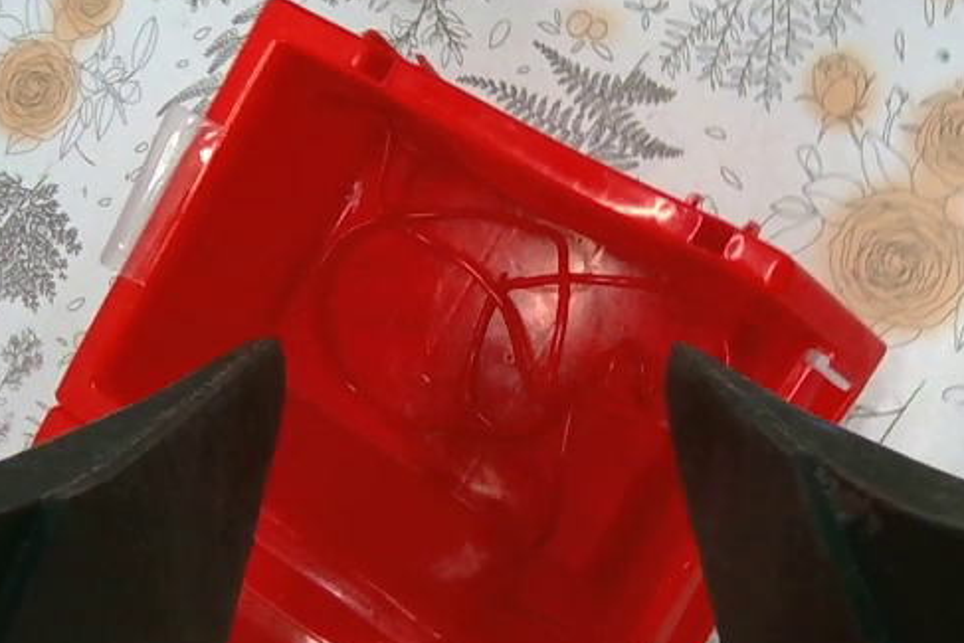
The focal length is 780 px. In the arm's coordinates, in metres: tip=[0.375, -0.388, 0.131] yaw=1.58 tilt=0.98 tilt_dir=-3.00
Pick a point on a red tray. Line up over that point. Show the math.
Red tray: at (478, 562)
Going straight down, the gripper lands at: (538, 352)
Error right in the picture ≈ -0.013 m
Error up in the picture ≈ -0.059 m
Picture right, in the arm's axes = (cos(yaw), sin(yaw)) = (cos(1.58), sin(1.58)) = (-0.009, 1.000)
Picture up, in the arm's axes = (-sin(yaw), cos(yaw)) = (-1.000, -0.009)
Move = error right × picture right + error up × picture up = -0.013 × (-0.009, 1.000) + (-0.059) × (-1.000, -0.009) = (0.059, -0.012) m
Target = tip + move = (0.375, -0.388) + (0.059, -0.012) = (0.434, -0.400) m
Distance to move = √(0.059² + (-0.012)²) = 0.060 m
Lined up to begin with (within 0.02 m)? 0.060 ≥ 0.02, so no
